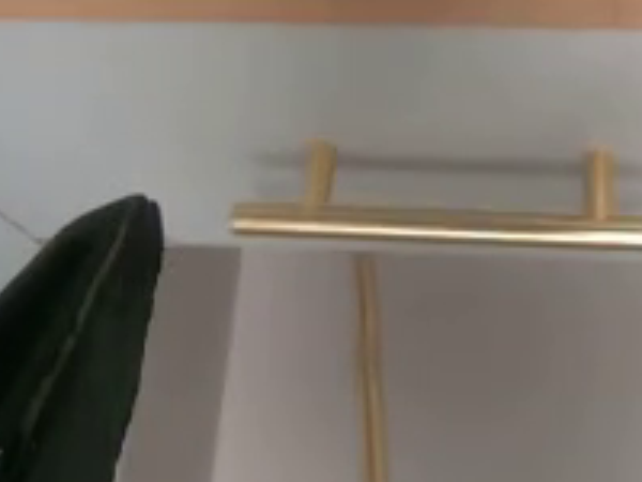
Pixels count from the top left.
[request] I need to know which is nearer the camera, the surface at x=136, y=252 or the surface at x=190, y=428.
[reply] the surface at x=136, y=252
